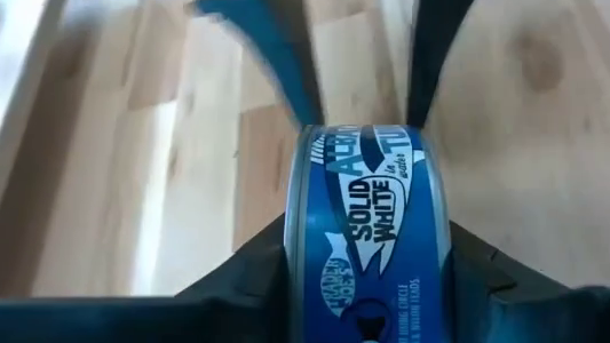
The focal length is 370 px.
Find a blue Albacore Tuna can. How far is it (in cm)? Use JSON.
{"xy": [367, 234], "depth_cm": 7.7}
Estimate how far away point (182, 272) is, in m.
0.174
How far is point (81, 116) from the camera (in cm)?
23.6
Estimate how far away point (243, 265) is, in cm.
6.8
